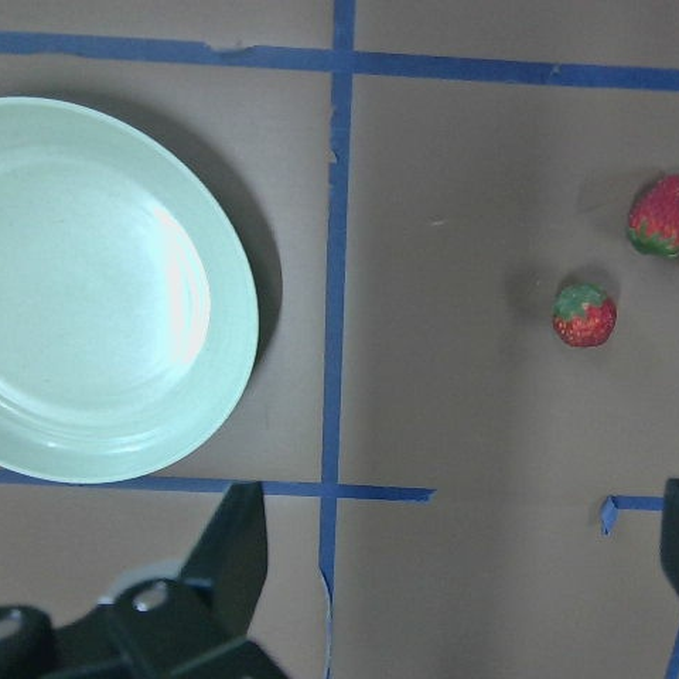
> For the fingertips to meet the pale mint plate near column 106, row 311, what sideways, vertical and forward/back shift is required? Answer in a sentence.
From the current fingertip position, the pale mint plate near column 106, row 311 is reached by moving 0.175 m left, 0.013 m up and 0.187 m forward.
